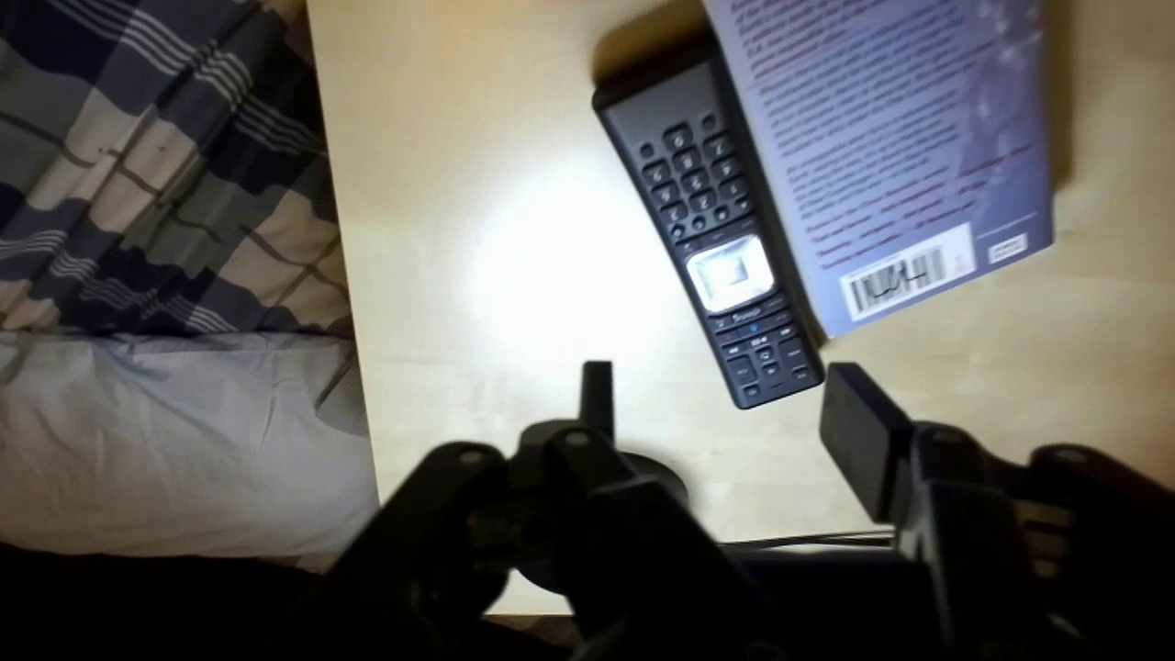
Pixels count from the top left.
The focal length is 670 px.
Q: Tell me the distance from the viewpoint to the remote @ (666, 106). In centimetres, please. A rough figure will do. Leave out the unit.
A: 26
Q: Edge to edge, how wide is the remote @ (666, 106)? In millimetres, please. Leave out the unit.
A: 48
